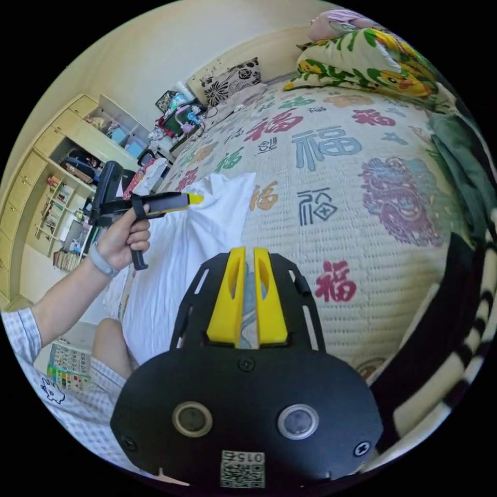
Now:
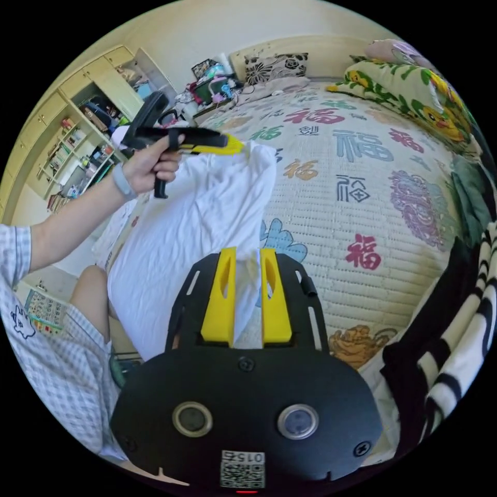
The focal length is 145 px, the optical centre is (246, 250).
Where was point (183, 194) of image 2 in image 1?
[167, 242]
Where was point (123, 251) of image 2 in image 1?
[130, 302]
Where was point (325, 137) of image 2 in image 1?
[284, 148]
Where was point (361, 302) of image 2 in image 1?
[336, 338]
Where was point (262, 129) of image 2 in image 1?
[225, 157]
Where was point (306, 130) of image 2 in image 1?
[264, 146]
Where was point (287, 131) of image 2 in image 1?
[247, 152]
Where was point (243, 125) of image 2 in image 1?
[210, 154]
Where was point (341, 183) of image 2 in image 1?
[304, 202]
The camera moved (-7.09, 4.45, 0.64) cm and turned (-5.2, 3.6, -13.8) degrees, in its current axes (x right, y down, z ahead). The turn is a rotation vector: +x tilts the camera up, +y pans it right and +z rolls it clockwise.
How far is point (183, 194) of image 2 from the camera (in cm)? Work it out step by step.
In image 1: (167, 242)
Lens distortion: too large to triangulate
Estimated depth ≈ 39.8 cm
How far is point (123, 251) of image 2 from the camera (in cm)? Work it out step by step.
In image 1: (130, 302)
Lens distortion: too large to triangulate
Estimated depth ≈ 43.7 cm
